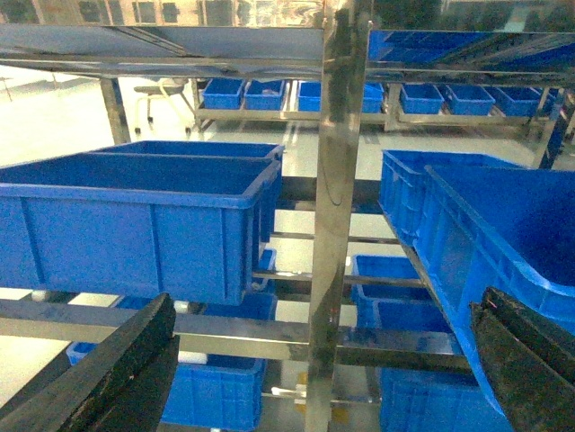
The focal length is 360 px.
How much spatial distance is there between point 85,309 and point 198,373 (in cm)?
29.5

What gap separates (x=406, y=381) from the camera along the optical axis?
27.82 inches

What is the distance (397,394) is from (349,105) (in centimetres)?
61.5

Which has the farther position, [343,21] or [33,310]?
[33,310]

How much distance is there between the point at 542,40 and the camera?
14.29 inches

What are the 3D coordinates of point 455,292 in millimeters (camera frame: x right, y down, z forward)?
(228, 98, 515)

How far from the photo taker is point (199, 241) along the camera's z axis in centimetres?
50.3

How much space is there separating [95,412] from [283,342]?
44.1 cm

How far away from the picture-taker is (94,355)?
0.08m

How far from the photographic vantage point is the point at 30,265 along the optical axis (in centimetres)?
54.6

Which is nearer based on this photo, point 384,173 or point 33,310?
point 33,310

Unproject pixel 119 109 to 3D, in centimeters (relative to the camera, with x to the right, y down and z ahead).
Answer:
(-53.2, -35.0, 109.2)

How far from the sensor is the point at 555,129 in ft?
3.33

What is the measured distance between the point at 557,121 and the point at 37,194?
4.024 ft

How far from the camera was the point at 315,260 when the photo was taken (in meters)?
0.41

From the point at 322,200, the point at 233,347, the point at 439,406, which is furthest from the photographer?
the point at 439,406

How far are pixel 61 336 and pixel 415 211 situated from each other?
663mm

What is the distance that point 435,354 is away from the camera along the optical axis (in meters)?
0.48

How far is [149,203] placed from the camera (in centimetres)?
48.5

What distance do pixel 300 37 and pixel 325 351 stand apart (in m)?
0.38

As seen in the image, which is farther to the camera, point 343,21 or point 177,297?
point 177,297

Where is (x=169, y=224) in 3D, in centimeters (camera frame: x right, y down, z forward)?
(-17.4, 0.0, 49.8)

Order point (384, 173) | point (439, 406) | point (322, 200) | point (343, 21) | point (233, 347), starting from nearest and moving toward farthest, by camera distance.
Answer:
point (343, 21), point (322, 200), point (233, 347), point (439, 406), point (384, 173)
